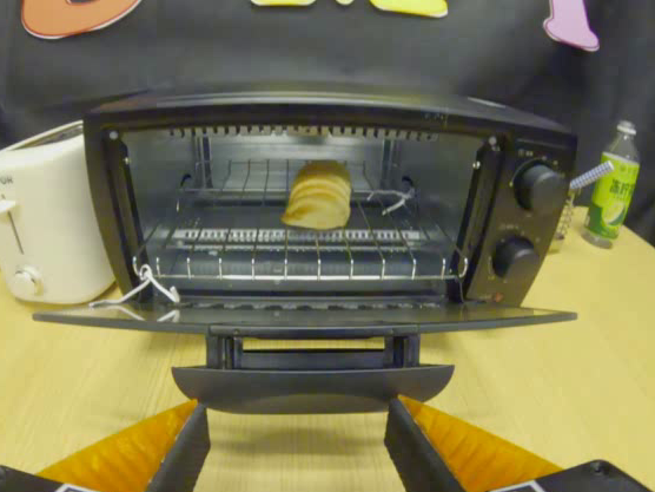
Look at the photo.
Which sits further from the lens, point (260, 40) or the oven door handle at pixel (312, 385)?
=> Point (260, 40)
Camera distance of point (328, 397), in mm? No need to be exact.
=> About 140 millimeters
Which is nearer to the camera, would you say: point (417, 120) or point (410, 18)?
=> Point (417, 120)
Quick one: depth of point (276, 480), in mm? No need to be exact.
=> About 172 millimeters
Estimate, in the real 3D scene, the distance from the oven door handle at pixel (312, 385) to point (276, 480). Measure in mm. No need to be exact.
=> About 96 millimeters
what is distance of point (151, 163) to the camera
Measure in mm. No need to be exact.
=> About 255 millimeters
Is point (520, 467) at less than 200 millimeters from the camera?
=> Yes
